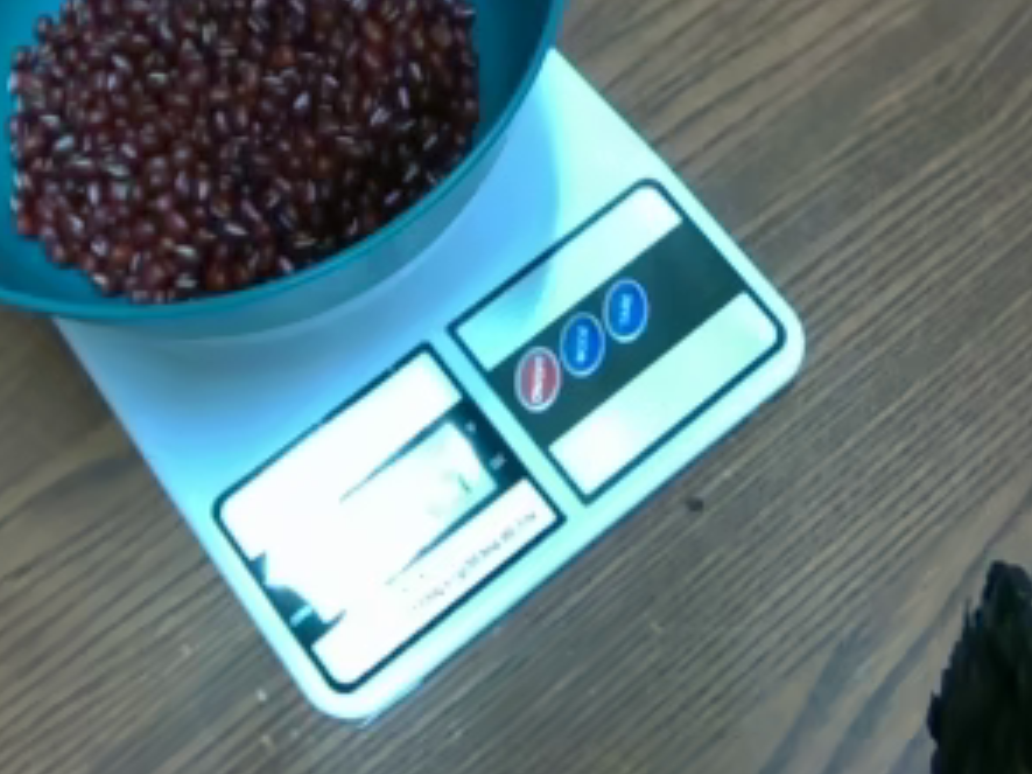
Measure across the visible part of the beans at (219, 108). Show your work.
Real size ≈ 11.9 cm
Edge pixels: (15, 108), (477, 108)
Size in pixels = 477 − 15 = 462 px
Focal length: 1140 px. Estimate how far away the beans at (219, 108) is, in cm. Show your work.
Distance = focal length × real size ÷ size in pixels = 1140 × 11.9 ÷ 462 = 29.4 cm
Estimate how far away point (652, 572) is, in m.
0.282
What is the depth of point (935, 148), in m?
0.319
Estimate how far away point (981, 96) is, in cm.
32.4
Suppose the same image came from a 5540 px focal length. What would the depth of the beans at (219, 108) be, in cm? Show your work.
Distance = focal length × real size ÷ size in pixels = 5540 × 11.9 ÷ 462 = 142.7 cm
